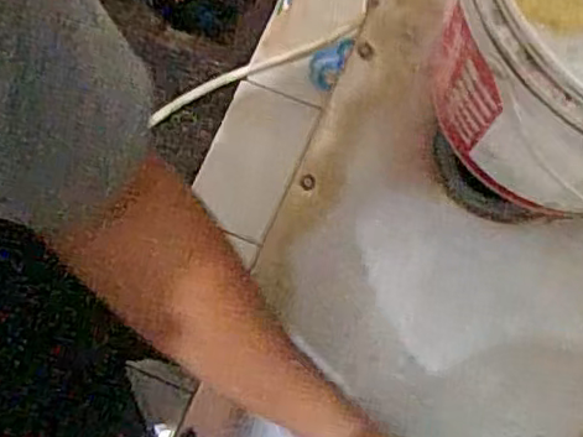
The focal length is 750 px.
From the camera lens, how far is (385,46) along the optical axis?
735 millimetres

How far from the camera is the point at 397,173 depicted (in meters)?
0.71

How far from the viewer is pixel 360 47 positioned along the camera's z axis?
74.0cm

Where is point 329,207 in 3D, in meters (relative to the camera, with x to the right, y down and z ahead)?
(0.037, -0.011, 0.707)

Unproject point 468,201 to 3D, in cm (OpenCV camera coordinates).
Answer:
(17.0, -1.6, 70.3)

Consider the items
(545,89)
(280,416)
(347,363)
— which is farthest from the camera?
(347,363)

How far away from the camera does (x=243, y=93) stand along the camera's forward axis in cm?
145.0

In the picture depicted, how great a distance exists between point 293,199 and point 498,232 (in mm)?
197

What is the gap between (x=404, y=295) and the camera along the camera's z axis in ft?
2.28

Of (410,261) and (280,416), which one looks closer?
(280,416)

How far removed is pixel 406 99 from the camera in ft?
2.38

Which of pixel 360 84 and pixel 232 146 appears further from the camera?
pixel 232 146

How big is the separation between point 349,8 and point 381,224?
0.86 m

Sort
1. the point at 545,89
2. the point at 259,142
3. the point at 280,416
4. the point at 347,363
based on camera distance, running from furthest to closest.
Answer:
the point at 259,142 > the point at 347,363 > the point at 280,416 > the point at 545,89

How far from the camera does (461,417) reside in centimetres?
67.7

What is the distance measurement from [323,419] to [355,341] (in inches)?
5.78

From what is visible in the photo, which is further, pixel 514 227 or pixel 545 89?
pixel 514 227

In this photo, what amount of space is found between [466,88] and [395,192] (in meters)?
0.16

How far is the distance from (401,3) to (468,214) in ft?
0.74

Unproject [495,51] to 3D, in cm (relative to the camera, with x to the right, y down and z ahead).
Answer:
(12.6, -10.2, 44.3)

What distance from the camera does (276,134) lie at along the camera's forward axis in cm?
147.8

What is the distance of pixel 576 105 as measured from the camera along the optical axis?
414mm

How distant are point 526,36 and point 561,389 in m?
0.39
